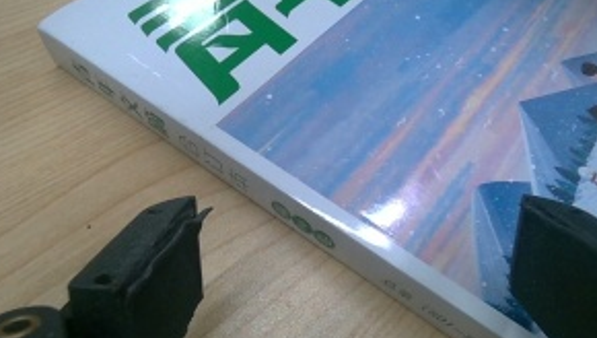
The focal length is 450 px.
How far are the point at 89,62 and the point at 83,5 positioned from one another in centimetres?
2.7

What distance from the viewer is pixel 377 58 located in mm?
147

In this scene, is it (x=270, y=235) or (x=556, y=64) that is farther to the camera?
(x=556, y=64)

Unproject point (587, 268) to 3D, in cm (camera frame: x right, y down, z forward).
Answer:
(4.8, 1.6, 7.1)

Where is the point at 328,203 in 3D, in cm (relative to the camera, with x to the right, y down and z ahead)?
(0.8, 0.9, 11.5)

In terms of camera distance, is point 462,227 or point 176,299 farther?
point 462,227

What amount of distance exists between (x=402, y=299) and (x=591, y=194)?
0.200ft

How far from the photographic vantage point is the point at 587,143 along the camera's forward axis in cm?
13.2

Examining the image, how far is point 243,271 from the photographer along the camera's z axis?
0.12m

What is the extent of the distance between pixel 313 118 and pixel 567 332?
0.08 meters

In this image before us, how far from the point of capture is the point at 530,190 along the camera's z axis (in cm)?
12.0

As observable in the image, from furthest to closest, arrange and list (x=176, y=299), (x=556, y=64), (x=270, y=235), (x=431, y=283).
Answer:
(x=556, y=64) > (x=270, y=235) > (x=431, y=283) > (x=176, y=299)

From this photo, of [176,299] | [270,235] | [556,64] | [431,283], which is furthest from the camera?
[556,64]

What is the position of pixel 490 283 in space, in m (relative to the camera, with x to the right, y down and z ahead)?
(0.046, 0.028, 0.104)

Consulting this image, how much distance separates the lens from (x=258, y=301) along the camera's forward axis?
11.5 centimetres

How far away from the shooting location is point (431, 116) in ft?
0.44

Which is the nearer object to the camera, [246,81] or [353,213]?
[353,213]

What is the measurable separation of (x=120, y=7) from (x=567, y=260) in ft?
0.49

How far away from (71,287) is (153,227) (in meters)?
0.02

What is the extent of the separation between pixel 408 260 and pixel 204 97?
7.4cm

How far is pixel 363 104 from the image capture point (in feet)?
0.44

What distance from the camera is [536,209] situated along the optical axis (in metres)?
0.09

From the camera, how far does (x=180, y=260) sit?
0.254 ft
